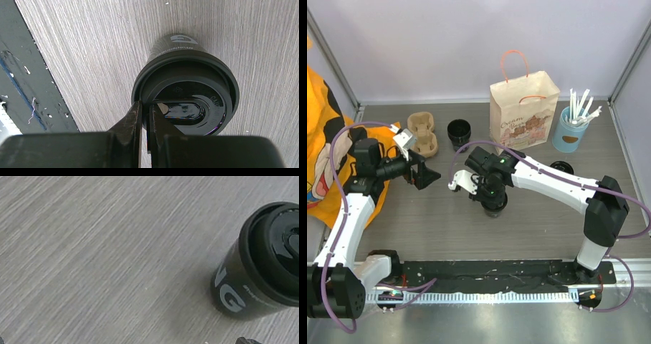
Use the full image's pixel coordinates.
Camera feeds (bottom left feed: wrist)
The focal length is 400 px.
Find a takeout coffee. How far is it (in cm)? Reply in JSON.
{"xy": [271, 263], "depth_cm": 29.6}
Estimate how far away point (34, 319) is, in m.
0.354
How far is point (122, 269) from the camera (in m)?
0.392
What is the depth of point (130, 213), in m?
0.418
